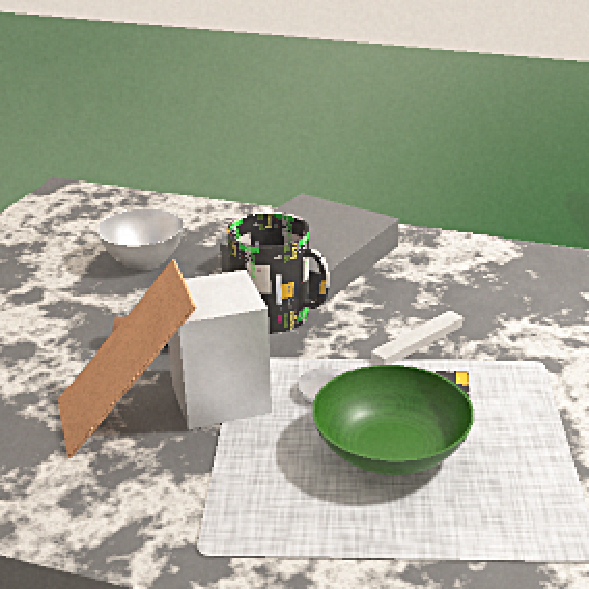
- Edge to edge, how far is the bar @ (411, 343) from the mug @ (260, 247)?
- 9.7 cm.
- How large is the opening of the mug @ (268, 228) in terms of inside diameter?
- 9.3 cm.
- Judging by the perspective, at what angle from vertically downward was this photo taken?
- 60°.
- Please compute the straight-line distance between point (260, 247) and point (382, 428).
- 26.5 cm.
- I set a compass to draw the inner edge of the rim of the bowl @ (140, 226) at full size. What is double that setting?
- 11.5 cm.
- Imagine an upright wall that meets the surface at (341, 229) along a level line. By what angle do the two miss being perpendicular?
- 0°.
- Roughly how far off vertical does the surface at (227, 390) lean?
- 0°.
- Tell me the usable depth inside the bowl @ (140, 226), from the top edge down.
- 4.6 cm.
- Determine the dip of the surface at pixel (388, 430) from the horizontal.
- 1°.
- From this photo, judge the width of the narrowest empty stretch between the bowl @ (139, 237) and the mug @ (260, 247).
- 12.6 cm.
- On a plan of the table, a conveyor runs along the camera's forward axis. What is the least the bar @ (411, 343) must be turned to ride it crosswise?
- 41°.
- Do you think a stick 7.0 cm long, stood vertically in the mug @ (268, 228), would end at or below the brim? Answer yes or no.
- Yes.
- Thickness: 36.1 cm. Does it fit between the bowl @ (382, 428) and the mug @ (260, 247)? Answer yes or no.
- No.
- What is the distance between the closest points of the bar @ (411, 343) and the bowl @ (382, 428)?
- 7.2 cm.
